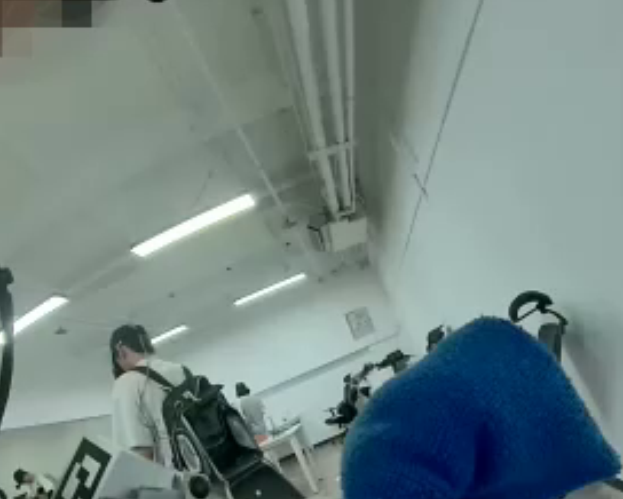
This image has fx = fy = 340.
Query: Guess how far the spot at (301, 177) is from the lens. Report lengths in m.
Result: I'd say 4.59 m.
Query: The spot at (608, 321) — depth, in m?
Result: Approximately 0.97 m.
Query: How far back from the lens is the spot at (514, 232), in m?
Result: Maybe 1.53 m.
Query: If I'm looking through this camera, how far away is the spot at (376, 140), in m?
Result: Around 3.38 m.
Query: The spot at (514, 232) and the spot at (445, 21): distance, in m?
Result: Approximately 1.10 m.
